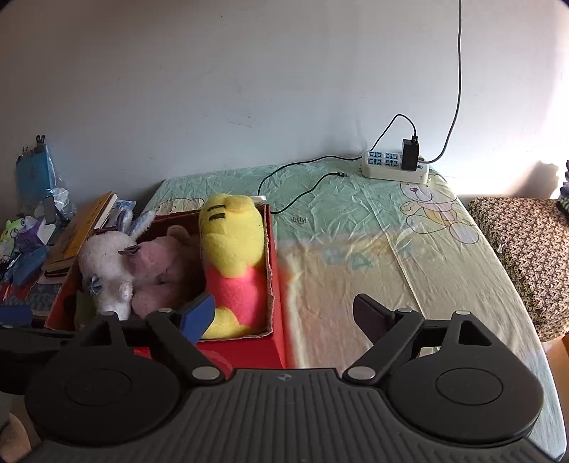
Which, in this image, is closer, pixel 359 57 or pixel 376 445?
pixel 376 445

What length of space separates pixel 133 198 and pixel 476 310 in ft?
3.104

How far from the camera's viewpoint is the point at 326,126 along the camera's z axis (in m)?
0.651

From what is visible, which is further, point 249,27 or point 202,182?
point 202,182

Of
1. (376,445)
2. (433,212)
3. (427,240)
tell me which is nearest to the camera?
(376,445)

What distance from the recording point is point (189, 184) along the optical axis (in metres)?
0.690

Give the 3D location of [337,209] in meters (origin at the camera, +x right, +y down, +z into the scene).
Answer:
(0.106, -0.044, 0.539)

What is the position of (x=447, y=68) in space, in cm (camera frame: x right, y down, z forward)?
(43.5, -43.7, 51.5)

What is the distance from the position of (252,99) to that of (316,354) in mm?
578

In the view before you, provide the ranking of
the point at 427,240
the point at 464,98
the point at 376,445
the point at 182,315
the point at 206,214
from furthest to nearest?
the point at 464,98
the point at 427,240
the point at 206,214
the point at 182,315
the point at 376,445

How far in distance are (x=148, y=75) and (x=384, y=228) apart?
67.4 cm

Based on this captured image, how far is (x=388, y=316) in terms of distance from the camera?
96 millimetres

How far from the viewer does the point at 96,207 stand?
1.936 feet

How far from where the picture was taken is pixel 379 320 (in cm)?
10.1

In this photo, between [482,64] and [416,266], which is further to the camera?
[482,64]

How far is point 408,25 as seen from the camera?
453 millimetres

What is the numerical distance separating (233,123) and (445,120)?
0.600 m

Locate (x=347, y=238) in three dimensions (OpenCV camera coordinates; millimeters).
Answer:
(112, 13, 471)

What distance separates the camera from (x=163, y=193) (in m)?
0.669

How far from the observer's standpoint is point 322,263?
0.433 metres

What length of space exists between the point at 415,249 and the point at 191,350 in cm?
44.6

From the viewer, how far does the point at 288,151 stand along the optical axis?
0.697m

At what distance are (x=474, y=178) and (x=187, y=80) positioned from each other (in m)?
0.935
